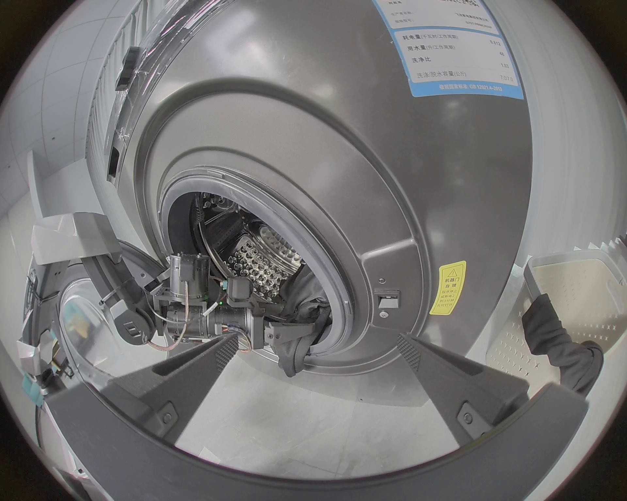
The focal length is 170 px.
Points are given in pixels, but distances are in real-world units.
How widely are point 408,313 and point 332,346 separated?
128mm

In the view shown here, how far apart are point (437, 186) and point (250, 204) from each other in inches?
4.97

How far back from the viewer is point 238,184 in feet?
0.402

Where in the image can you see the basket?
(588, 280)

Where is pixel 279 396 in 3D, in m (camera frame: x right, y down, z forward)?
(-0.118, 0.496, 0.454)

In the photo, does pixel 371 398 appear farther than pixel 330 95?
Yes

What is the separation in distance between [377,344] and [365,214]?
0.162 metres

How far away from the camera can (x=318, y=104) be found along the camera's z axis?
0.072m

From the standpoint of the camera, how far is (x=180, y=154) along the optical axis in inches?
5.00

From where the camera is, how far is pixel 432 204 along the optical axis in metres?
0.081

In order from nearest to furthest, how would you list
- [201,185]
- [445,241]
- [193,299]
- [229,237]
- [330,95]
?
[330,95] < [445,241] < [201,185] < [193,299] < [229,237]

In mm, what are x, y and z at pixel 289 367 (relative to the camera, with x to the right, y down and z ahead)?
(-42, 200, 251)

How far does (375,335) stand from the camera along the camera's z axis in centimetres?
17.1

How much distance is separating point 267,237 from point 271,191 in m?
0.475

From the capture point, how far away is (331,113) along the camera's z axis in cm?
7.3

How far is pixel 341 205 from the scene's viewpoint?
0.350 ft

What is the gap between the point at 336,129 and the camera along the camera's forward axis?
78mm

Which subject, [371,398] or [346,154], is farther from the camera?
[371,398]
